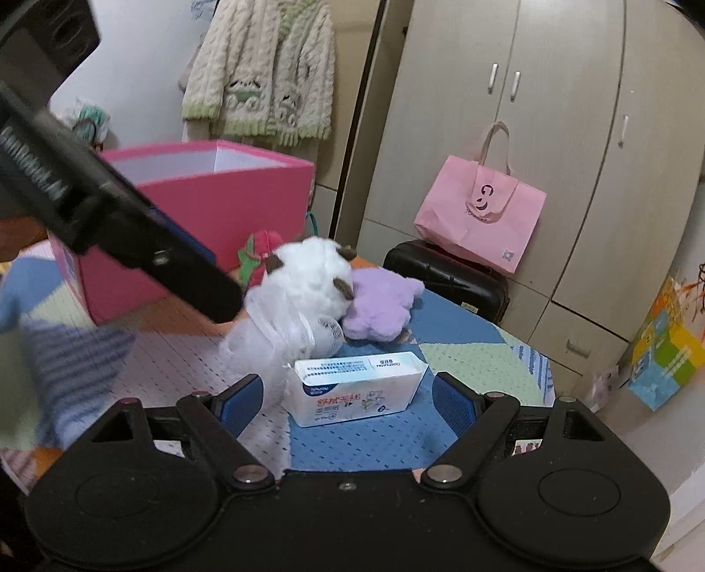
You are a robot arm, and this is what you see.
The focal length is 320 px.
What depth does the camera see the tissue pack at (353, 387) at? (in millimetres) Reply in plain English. From the viewpoint of this photo, the tissue pack at (353, 387) is 187 mm away.
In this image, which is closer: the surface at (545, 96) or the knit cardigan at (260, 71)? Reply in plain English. Out of the surface at (545, 96) and the knit cardigan at (260, 71), closest to the camera is the surface at (545, 96).
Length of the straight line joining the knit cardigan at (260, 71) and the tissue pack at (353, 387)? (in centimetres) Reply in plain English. The Euclidean distance from the knit cardigan at (260, 71) to the tissue pack at (353, 387) measures 109.2 cm.
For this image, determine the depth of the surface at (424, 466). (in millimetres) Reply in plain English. The surface at (424, 466) is at a depth of 186 mm.
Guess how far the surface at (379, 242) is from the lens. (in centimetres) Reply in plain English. The depth of the surface at (379, 242) is 116.3 cm.
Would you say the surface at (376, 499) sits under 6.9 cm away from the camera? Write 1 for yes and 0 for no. 1
